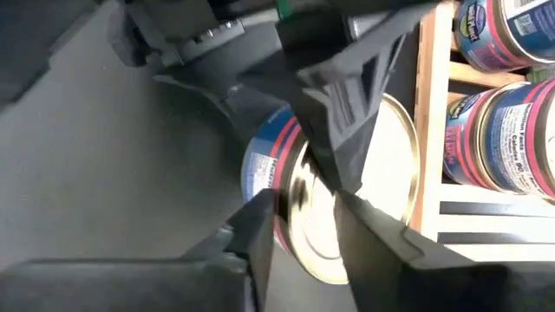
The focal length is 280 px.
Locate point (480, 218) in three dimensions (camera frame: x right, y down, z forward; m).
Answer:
(0.189, 0.058, 0.257)

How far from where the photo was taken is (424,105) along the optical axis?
0.758 feet

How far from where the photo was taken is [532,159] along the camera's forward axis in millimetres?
171

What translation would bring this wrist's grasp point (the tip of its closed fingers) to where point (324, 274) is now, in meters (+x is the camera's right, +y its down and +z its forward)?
(0.011, 0.032, 0.011)

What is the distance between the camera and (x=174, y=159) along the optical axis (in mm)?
197

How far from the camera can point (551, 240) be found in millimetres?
280

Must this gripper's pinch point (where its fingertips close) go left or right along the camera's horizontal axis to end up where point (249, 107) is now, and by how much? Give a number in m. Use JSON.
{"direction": "left", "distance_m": 0.023}

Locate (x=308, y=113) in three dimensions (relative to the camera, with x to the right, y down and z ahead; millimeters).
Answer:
(10, -12, 84)

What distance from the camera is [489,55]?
0.23m

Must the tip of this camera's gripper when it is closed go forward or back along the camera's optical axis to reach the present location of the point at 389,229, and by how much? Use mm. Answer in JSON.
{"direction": "back", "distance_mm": 38}

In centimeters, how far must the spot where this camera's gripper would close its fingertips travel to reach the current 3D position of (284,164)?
1.7

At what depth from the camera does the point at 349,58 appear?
69mm

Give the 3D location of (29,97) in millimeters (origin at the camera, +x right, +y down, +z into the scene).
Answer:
(-155, -36, 176)

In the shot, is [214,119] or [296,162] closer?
[296,162]

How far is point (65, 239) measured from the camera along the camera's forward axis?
181 millimetres

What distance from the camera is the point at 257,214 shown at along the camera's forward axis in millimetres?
82

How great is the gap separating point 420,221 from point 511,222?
114 millimetres

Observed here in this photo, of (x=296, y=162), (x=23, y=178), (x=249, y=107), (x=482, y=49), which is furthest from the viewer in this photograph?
(x=482, y=49)

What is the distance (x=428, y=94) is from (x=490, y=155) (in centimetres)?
6.5

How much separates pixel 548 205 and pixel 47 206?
430 millimetres

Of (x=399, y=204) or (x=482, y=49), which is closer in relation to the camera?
(x=399, y=204)

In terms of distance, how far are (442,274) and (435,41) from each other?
0.779 feet

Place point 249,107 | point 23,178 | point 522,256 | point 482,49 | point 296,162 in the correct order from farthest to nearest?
point 522,256 > point 482,49 > point 23,178 > point 249,107 > point 296,162

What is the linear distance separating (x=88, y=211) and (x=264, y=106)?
0.460 ft

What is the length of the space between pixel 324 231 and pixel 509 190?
17.2 cm

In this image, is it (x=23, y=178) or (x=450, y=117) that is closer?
(x=23, y=178)

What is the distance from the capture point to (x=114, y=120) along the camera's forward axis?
18.8 centimetres
